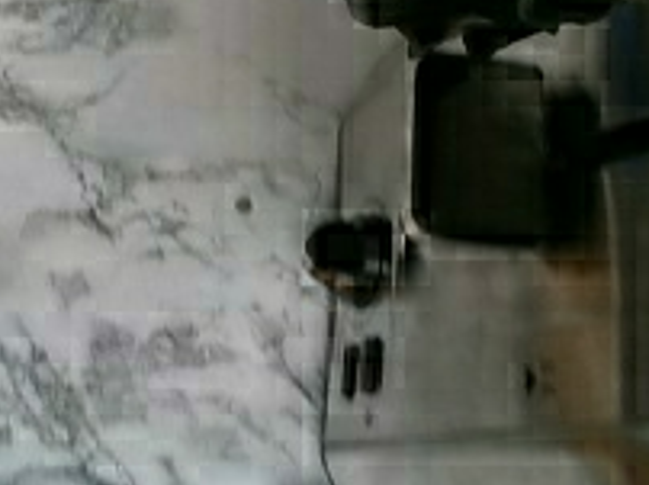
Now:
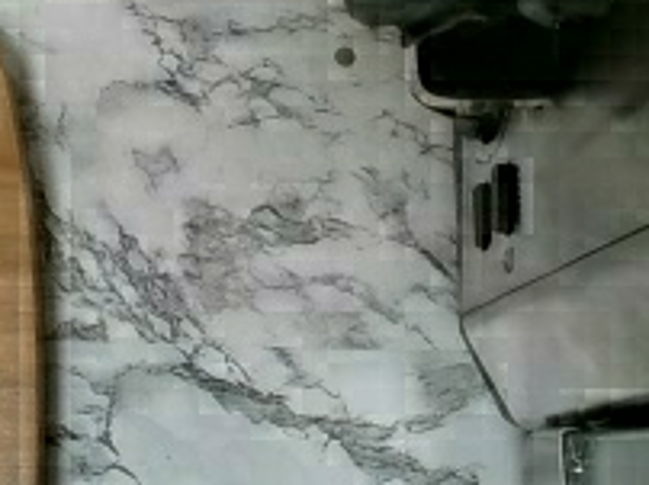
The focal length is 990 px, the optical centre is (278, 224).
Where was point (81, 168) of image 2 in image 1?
[2, 286]
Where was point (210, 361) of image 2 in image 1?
[102, 466]
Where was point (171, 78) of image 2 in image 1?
[91, 211]
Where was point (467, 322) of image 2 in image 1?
[328, 455]
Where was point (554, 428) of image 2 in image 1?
out of view
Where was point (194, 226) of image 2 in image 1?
[99, 345]
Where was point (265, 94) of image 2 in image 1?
[172, 232]
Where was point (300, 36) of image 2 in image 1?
[207, 184]
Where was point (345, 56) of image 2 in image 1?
[244, 205]
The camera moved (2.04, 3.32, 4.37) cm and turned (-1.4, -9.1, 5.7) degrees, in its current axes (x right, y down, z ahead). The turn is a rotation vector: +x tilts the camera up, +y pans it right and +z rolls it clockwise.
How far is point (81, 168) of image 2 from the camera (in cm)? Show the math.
In image 1: (2, 286)
Lens distortion: small
Without the rotation = (2, 286) rotated by (1.4, 9.1, -5.7) degrees = (172, 279)
Parallax in y = 279 - 168 = 111 px
Pixels from centre = 279 - 224 = 55 px
Depth = (focal length * move down - pixels from centre * move ahead) / parallax = (990 * 3.32 - 55 * 4.37) / 111 = (3286.8 - 240.35) / 111 = 3046.45 / 111 = 27.4 cm
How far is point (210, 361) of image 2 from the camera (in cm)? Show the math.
In image 1: (102, 466)
Lens distortion: small
Without the rotation = (102, 466) rotated by (1.4, 9.1, -5.7) degrees = (284, 446)
Parallax in y = 446 - 361 = 85 px
Pixels from centre = 446 - 224 = 222 px
Depth = (focal length * move down - pixels from centre * move ahead) / parallax = (990 * 3.32 - 222 * 4.37) / 85 = (3286.8 - 970.14) / 85 = 2316.66 / 85 = 27.3 cm
